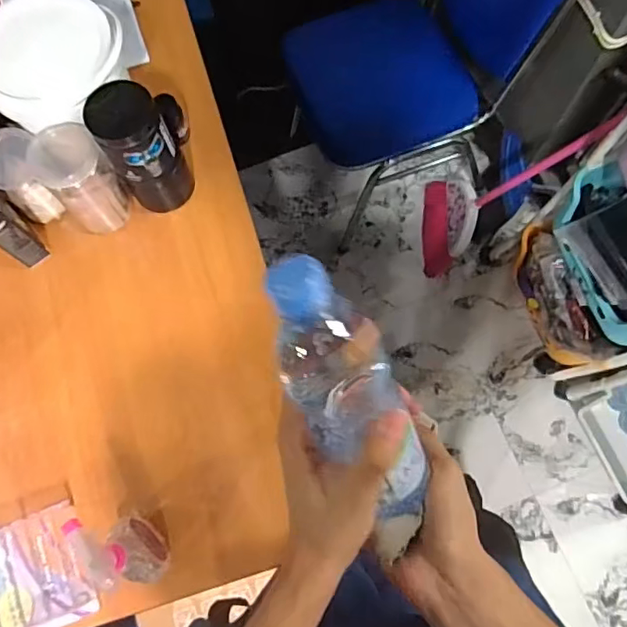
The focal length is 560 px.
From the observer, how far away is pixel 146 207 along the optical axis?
92.3 centimetres

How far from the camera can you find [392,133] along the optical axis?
1.418 meters

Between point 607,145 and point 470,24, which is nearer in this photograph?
point 607,145

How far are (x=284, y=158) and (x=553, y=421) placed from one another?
3.960 feet

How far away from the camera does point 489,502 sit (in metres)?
1.587

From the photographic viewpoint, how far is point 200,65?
1021 millimetres

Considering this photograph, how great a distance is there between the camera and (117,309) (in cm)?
87.7

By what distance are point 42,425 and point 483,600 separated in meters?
0.686

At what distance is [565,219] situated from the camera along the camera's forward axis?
3.959ft

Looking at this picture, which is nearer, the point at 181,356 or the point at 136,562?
the point at 136,562

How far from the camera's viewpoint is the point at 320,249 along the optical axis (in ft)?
6.022

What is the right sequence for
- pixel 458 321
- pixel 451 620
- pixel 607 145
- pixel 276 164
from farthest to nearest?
pixel 276 164 → pixel 458 321 → pixel 607 145 → pixel 451 620

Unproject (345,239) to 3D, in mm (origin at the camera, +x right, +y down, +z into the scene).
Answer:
(100, -228, 1716)

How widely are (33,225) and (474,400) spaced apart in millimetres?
1258

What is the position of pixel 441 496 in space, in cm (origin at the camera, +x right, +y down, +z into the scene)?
(9.5, 13.5, 41.1)

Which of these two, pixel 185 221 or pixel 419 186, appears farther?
pixel 419 186

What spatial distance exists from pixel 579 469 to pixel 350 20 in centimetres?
139.5

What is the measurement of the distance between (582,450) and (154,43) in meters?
1.514

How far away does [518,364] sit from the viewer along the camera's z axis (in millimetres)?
1666

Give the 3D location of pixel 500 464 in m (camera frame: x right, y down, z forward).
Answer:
(0.535, 0.432, 1.591)

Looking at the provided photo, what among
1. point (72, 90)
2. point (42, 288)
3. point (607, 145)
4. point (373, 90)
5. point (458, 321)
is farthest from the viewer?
point (458, 321)

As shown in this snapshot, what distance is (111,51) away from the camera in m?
0.767

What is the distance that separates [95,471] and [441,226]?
1306 mm
